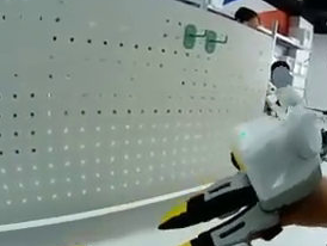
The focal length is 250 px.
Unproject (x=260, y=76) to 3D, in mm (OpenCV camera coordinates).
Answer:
(233, -114, 574)

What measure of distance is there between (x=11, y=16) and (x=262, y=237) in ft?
1.287

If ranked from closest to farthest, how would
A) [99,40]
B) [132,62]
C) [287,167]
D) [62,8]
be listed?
[287,167] → [62,8] → [99,40] → [132,62]

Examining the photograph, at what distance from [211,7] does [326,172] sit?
263.3 centimetres

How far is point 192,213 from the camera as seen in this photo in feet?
0.874

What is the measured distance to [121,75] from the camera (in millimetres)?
383

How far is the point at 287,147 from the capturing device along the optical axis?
0.177m

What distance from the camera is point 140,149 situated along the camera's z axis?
0.435 metres

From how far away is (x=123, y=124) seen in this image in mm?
406

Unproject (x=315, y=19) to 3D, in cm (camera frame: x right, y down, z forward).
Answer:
(317.5, -229.3, 438.4)

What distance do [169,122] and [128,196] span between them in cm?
15.3

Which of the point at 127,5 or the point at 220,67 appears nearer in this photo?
the point at 127,5

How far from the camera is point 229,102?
0.533m

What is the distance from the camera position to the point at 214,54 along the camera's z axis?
1.562 ft

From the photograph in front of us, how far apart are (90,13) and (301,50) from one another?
4.859 metres

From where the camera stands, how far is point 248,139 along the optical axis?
0.653ft

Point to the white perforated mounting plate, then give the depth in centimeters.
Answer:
(80,102), 35.9 centimeters

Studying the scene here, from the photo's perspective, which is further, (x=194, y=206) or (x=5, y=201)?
(x=5, y=201)
